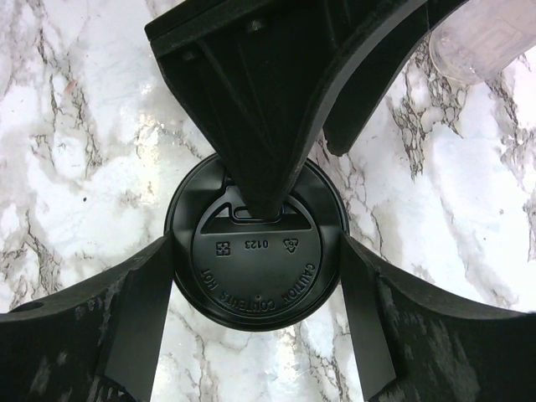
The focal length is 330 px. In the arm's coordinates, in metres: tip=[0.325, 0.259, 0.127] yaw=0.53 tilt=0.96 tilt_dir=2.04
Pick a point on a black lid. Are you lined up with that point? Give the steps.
Black lid: pixel (254, 274)
Spot straight below the gripper: (256, 246)
Offset right in the image ~ -0.002 m
Offset up in the image ~ -0.012 m
Image right, in the arm's axes = (cos(yaw), sin(yaw)) = (cos(0.53), sin(0.53)) = (0.863, 0.506)
Image up, in the arm's axes = (-sin(yaw), cos(yaw)) = (-0.506, 0.863)
Move = offset right * image right + offset up * image up = -0.002 * (0.863, 0.506) + (-0.012) * (-0.506, 0.863) = (0.004, -0.011) m
Target = tip + move = (0.325, 0.259) + (0.004, -0.011) = (0.329, 0.248) m
Length of the move = sqrt(0.004**2 + (-0.011)**2) = 0.012 m
Lined up (within 0.02 m)? 0.012 < 0.02, so yes
